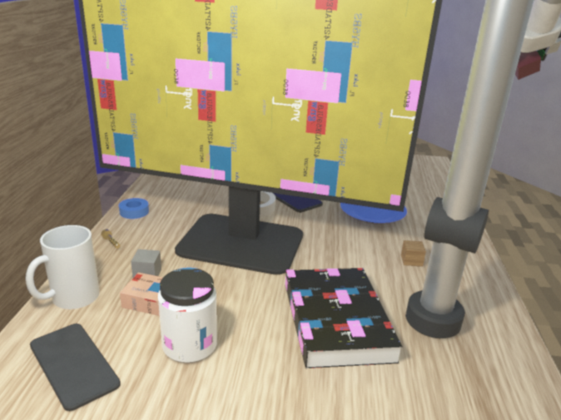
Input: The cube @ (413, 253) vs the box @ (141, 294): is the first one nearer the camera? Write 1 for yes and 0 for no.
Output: 0
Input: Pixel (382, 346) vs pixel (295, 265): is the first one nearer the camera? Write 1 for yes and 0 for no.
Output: 1
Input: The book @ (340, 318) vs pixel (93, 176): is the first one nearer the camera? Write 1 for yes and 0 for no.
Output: 1
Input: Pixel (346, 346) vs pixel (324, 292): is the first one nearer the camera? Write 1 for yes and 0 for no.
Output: 1
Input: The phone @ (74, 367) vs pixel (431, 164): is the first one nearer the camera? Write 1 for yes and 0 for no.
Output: 1
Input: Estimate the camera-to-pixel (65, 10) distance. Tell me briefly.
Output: It's roughly 133.5 centimeters from the lens.
